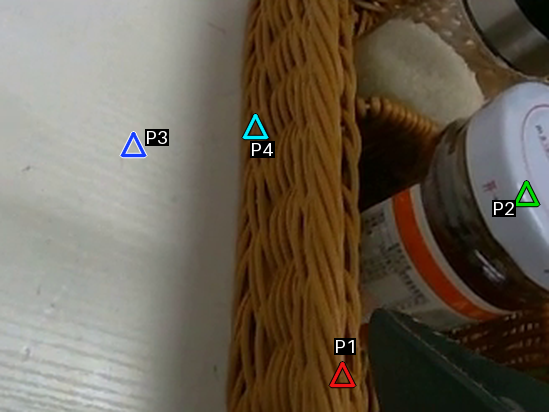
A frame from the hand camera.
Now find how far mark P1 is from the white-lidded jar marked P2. Approx. 6.6 cm.
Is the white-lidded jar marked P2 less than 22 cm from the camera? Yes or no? Yes.
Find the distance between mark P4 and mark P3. Approx. 4.9 cm.
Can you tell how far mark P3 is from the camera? Approx. 23.7 cm.
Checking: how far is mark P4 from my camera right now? Approx. 25.6 cm.
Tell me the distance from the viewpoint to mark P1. Approx. 17.1 cm.
